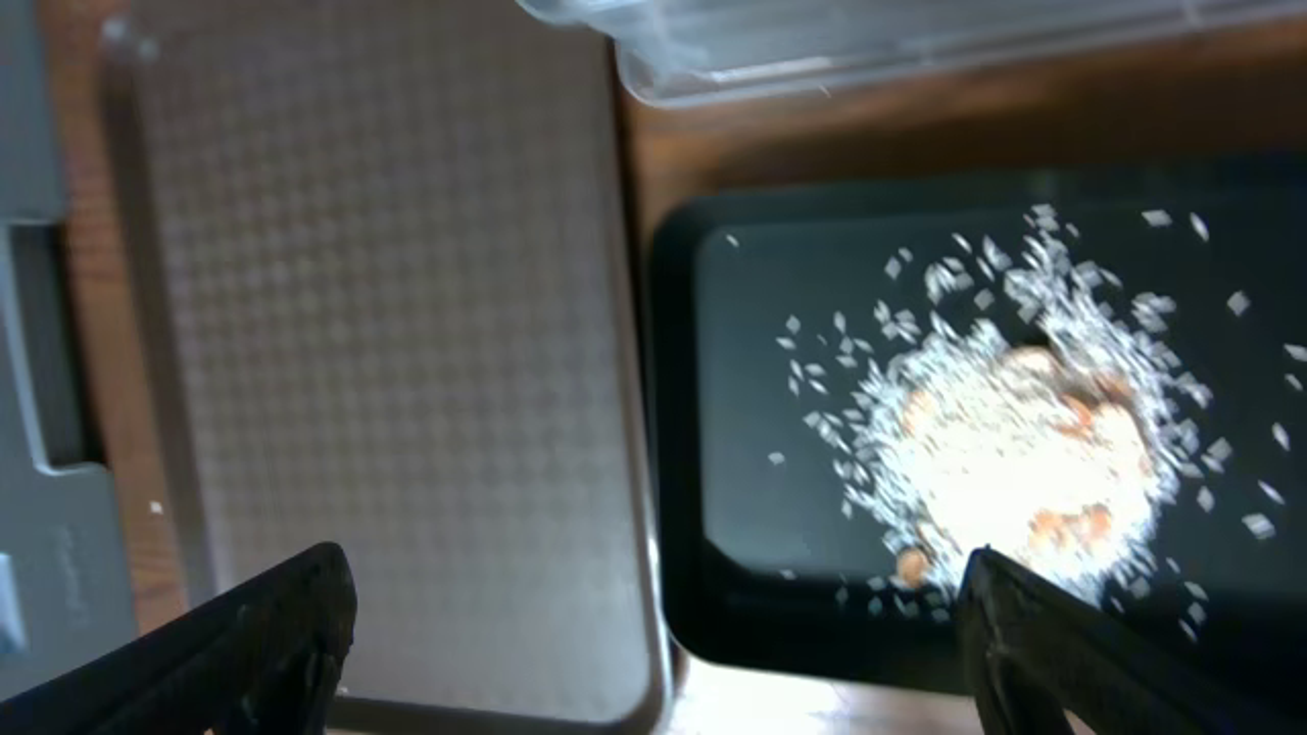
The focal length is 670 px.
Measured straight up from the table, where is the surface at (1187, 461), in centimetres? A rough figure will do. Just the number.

0

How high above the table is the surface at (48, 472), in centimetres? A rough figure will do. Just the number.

2

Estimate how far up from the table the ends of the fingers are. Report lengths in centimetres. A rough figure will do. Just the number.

20

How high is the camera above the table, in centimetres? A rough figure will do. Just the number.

28

